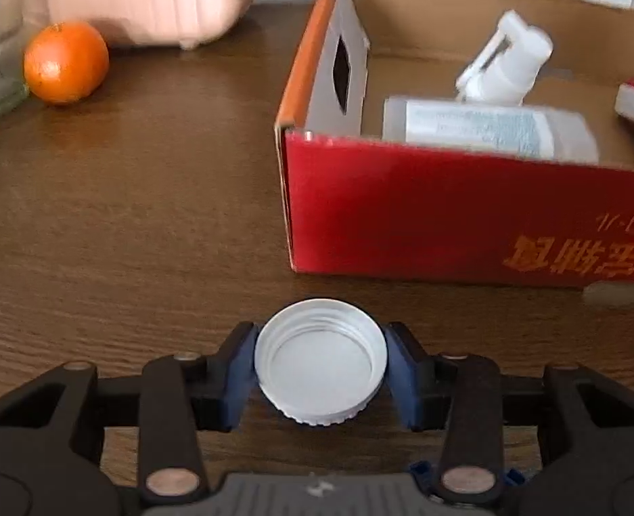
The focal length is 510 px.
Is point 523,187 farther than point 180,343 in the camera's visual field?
No

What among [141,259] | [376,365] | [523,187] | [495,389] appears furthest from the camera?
[141,259]

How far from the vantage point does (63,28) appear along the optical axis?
0.969 ft

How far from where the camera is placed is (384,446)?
162 mm

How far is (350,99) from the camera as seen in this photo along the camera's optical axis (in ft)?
0.893

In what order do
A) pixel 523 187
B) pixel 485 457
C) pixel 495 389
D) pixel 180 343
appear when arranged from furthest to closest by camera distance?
pixel 180 343, pixel 523 187, pixel 495 389, pixel 485 457

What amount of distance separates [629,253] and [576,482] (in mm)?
159

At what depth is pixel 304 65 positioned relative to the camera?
19.3cm

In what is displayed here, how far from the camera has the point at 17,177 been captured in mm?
264

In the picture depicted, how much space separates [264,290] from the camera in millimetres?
209

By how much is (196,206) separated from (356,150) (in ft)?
0.365

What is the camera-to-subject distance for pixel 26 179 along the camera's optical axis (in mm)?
262

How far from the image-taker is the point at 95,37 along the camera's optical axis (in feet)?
1.014

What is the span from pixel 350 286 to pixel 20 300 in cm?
14.8

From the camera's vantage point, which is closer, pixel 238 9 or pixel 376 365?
pixel 376 365

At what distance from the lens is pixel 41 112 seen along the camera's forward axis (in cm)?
31.6

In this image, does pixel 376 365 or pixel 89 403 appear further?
pixel 376 365

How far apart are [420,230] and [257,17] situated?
0.321m

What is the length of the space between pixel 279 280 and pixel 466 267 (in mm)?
77

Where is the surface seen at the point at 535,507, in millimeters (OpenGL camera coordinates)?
(27, -32, -54)

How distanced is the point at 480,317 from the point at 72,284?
6.96 inches

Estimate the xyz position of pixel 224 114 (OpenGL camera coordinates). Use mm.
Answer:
(-58, 88, -303)

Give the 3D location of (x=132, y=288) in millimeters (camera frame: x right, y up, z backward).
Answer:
(-79, -14, -210)
